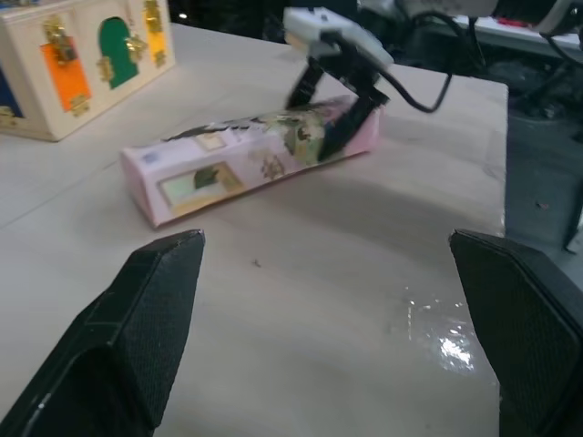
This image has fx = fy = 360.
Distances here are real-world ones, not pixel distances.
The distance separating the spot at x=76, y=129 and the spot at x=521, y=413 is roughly 46.1 cm.
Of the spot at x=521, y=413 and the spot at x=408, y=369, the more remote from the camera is the spot at x=408, y=369.
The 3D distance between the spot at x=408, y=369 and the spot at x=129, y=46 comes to 48.9 cm.
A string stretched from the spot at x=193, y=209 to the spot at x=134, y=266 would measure 21.3 cm.
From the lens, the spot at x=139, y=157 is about 25.7 cm away.
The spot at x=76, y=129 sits 40.1 cm from the camera.
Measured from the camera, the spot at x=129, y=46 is 46.0 cm away.
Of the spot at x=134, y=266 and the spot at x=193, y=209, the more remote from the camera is the spot at x=193, y=209.
